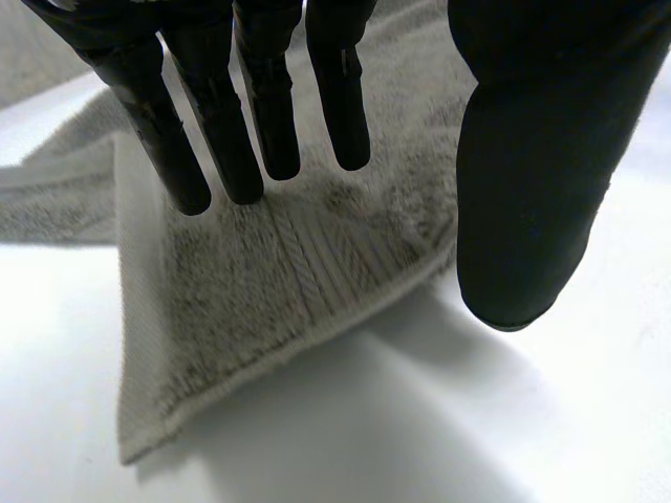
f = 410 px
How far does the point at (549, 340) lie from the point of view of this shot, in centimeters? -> 16.7 cm.
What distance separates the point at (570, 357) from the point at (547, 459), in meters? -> 0.042 m.
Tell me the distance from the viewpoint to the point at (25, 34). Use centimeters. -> 58.2 cm.
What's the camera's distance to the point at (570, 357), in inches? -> 6.4 in.
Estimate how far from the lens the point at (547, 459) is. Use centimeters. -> 14.0 cm.
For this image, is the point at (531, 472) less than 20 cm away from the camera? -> Yes.
